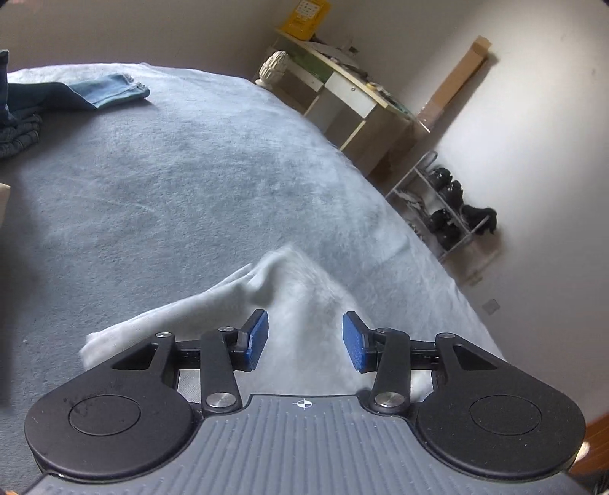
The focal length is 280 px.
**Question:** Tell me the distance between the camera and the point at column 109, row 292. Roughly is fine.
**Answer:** 9 inches

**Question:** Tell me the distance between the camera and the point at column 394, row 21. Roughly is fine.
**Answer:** 51 inches

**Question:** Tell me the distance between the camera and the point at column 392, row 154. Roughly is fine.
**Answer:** 59 inches

